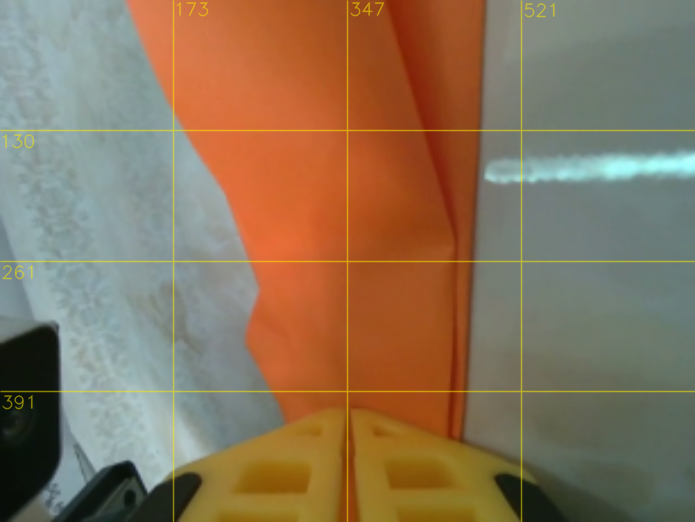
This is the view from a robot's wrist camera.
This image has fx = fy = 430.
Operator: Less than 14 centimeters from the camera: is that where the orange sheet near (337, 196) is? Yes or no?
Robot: Yes.
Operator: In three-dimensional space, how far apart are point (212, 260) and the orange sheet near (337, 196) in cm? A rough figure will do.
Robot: Around 6 centimeters.
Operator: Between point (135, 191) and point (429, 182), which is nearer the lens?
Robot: Point (429, 182).
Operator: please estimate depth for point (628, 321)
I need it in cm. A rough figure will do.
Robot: Around 5 centimeters.
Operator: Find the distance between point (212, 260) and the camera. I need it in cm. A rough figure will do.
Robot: Around 13 centimeters.
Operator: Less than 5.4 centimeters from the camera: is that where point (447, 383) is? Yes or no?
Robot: No.
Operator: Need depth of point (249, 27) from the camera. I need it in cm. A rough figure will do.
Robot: Around 8 centimeters.
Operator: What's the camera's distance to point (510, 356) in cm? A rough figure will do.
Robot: Around 6 centimeters.
